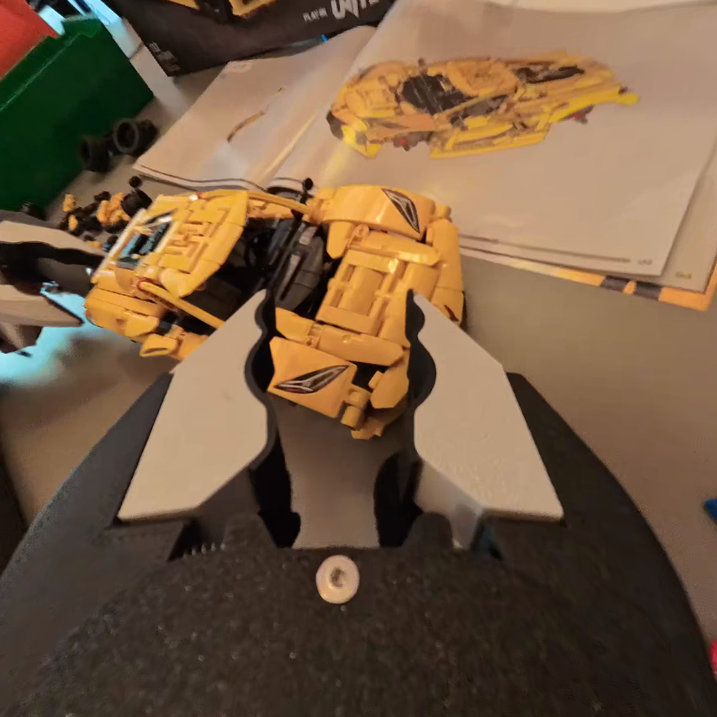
Between point (666, 270) and point (40, 33), which is nearer the lens?
(A) point (40, 33)
(B) point (666, 270)
(B)
Between point (693, 53) and point (710, 309), which is nearer the lens?
(A) point (693, 53)
(B) point (710, 309)
(B)
Between point (557, 103) and point (697, 259), which is nearer the lens?
(A) point (697, 259)
(B) point (557, 103)
(A)
Along the viewing direction, how far away is point (535, 121)?
(A) 11 cm
(B) 73 cm
(C) 21 cm
(D) 39 cm
(C)
Estimate, in the real 3D scene, the distance from point (666, 270) to point (557, 103).
(A) 26 cm
(B) 38 cm
(C) 18 cm
(D) 13 cm
(D)
